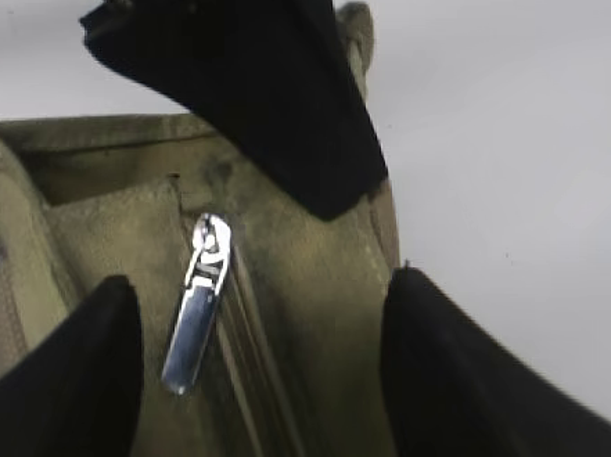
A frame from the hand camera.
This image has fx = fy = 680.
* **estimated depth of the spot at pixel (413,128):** 40.3 cm
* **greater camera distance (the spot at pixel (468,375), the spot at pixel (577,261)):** the spot at pixel (577,261)
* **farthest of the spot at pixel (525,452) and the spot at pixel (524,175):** the spot at pixel (524,175)
